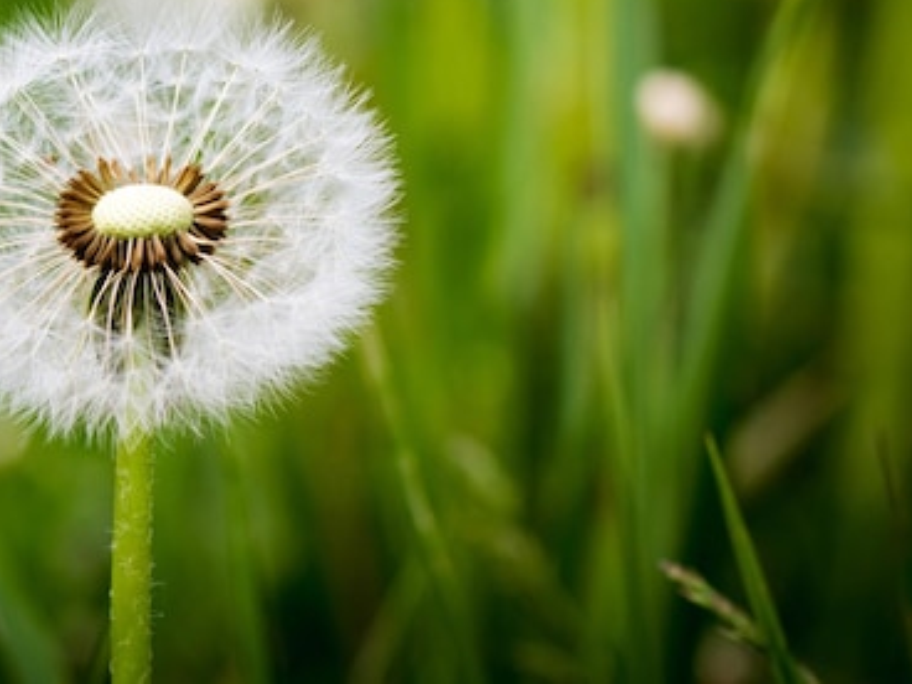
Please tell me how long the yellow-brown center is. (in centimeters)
1.5 centimetres or so.
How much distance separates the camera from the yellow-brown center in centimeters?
Maybe 20.2 centimetres.
